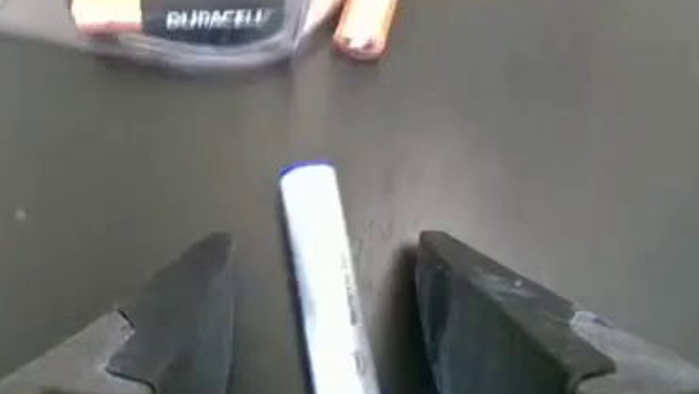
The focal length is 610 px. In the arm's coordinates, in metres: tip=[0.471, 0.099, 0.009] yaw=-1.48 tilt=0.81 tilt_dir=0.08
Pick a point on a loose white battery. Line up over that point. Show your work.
Loose white battery: pixel (326, 293)
Where the gripper would land: (314, 269)
Gap right in the image ≈ 0.003 m
Gap up in the image ≈ -0.004 m
Image right, in the arm's axes = (cos(yaw), sin(yaw)) = (cos(-1.48), sin(-1.48)) = (0.091, -0.996)
Image up, in the arm's axes = (-sin(yaw), cos(yaw)) = (0.996, 0.091)
Move = gap right × image right + gap up × image up = 0.003 × (0.091, -0.996) + (-0.004) × (0.996, 0.091) = (-0.004, -0.003) m
Goal = tip + move = (0.471, 0.099) + (-0.004, -0.003) = (0.467, 0.096) m
Distance to move = √((-0.004)² + (-0.003)²) = 0.005 m
Lined up before moving (within 0.02 m)? 0.005 < 0.02, so yes
